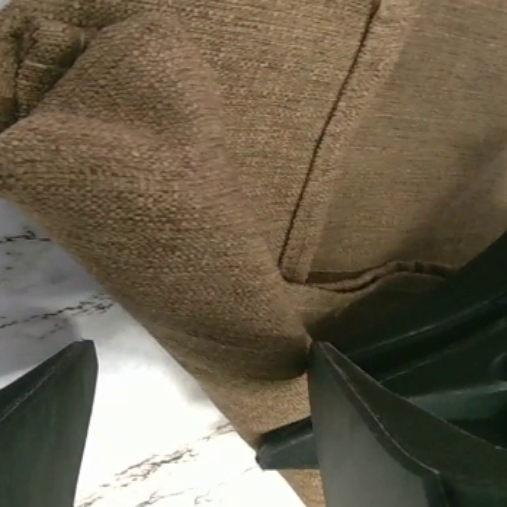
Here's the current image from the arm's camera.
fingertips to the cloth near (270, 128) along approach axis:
4.7cm
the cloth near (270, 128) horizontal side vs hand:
right
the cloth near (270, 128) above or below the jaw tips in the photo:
above
